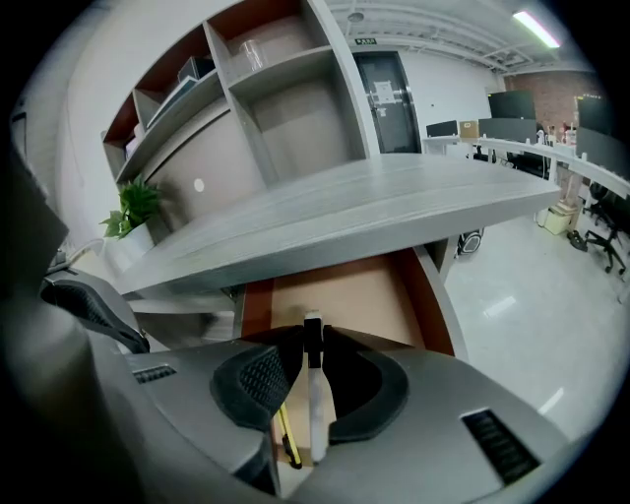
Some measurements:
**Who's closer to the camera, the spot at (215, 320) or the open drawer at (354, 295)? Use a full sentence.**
Between the spot at (215, 320) and the open drawer at (354, 295), the one more in the foreground is the open drawer at (354, 295).

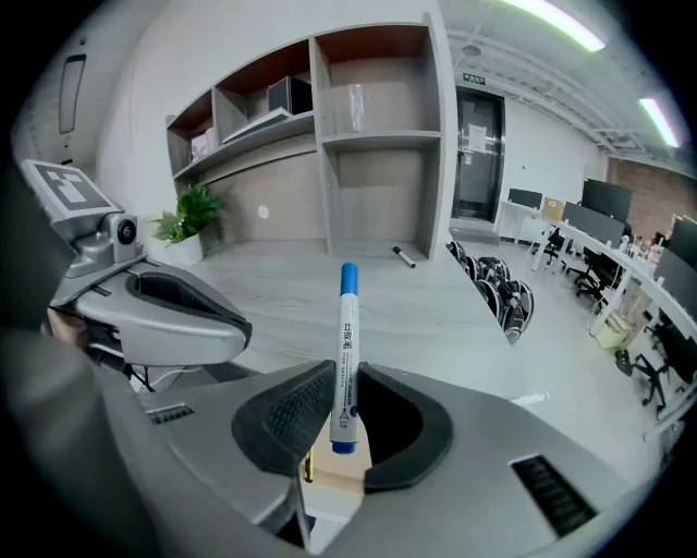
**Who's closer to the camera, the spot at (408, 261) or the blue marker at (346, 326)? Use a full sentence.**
Between the spot at (408, 261) and the blue marker at (346, 326), the one more in the foreground is the blue marker at (346, 326).

